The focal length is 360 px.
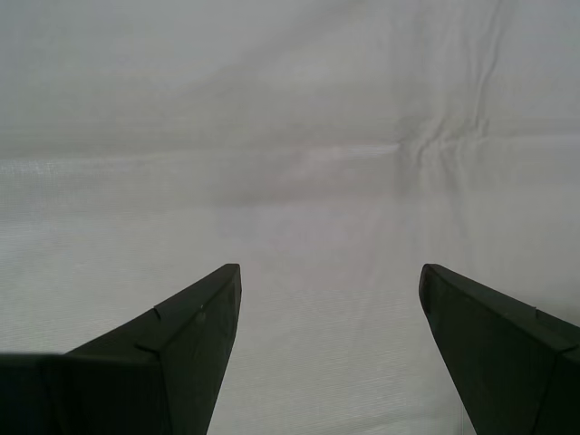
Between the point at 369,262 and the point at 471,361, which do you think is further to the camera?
the point at 369,262

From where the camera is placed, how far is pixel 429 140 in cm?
24.6

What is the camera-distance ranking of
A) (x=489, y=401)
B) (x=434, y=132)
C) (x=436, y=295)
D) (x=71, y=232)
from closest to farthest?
(x=489, y=401), (x=436, y=295), (x=71, y=232), (x=434, y=132)

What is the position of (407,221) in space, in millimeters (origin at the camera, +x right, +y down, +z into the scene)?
(72, 1, 234)

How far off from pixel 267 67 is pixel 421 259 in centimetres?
16.1

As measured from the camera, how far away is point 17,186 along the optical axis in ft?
0.64

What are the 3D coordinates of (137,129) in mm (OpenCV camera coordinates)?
(-96, -55, 212)

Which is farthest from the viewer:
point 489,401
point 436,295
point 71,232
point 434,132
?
point 434,132

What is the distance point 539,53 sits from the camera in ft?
0.91

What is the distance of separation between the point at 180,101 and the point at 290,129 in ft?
0.23

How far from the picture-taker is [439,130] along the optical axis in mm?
249

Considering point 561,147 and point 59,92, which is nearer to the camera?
point 59,92

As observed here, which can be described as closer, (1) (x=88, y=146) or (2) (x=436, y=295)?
(2) (x=436, y=295)

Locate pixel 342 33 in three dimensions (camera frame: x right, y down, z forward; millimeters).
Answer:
(31, -131, 246)

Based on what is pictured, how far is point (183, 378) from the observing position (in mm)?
66

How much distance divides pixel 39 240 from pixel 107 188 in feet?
0.15

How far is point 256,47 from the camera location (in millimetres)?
233

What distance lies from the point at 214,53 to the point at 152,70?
40 mm

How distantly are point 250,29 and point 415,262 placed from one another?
18.8 centimetres

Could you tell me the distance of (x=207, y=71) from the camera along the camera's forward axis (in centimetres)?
22.5

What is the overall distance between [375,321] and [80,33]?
0.828 feet

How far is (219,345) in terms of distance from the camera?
8.5 centimetres

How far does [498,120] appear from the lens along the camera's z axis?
25.9 centimetres
